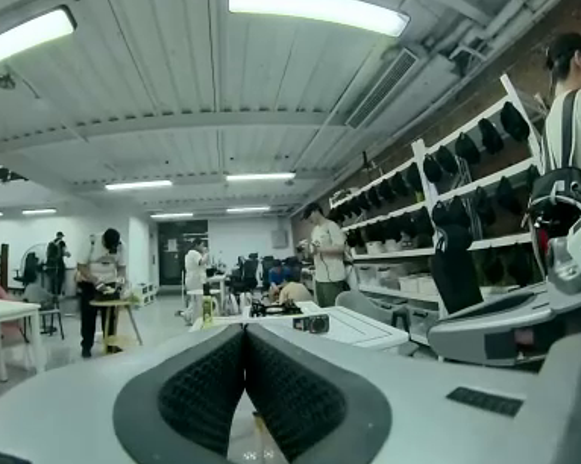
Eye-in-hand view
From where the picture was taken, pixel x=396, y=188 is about 2.449 metres away.
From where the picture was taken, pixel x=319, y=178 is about 5.055 metres away.
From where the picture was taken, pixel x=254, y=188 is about 4.898 metres away.
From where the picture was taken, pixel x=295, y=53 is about 1.909 metres away.
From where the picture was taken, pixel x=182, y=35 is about 1.409 metres away.
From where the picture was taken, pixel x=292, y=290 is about 3.608 metres away.
